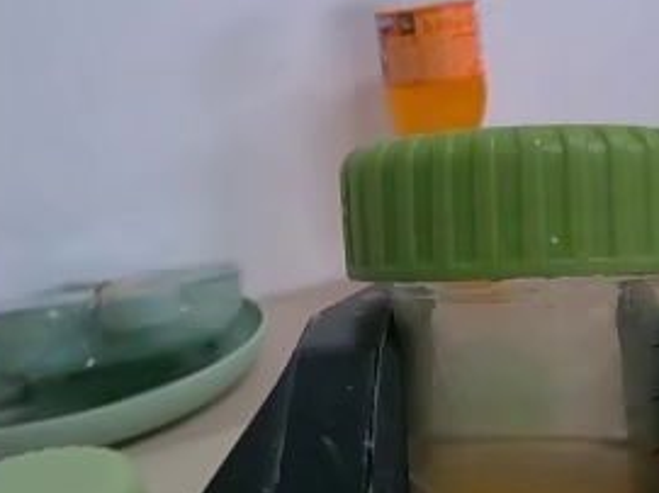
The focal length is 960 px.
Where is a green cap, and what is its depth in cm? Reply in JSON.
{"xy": [526, 200], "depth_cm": 7.7}
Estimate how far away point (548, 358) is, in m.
0.082
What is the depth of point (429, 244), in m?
0.079
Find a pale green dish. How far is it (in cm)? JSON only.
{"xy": [137, 414], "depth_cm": 45.8}
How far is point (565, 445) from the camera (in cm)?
8.3
